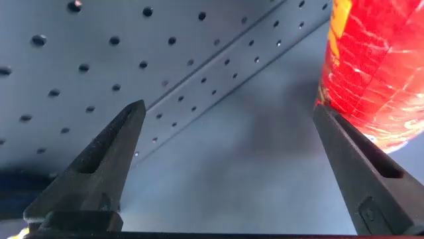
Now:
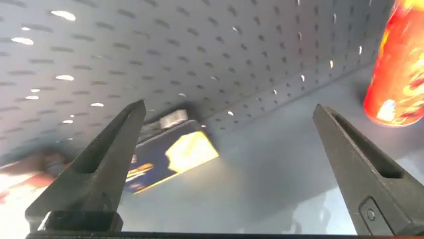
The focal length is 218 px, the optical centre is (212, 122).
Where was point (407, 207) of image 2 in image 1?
on the gripper
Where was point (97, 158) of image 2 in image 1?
on the gripper
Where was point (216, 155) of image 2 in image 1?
hidden
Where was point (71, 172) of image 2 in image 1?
on the gripper
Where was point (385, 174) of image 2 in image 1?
on the gripper
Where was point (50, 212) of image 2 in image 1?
on the gripper
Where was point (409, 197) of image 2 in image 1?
on the gripper
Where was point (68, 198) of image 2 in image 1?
on the gripper
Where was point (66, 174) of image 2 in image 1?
on the gripper
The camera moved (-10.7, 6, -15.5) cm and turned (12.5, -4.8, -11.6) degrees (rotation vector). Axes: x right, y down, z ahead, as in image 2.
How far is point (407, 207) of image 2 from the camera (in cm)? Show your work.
Same point in image 1: it moves with the camera, so can't triangulate
Depth by eye ≈ 6.5 cm
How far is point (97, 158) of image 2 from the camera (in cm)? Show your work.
Same point in image 1: it moves with the camera, so can't triangulate
Depth by eye ≈ 8.2 cm
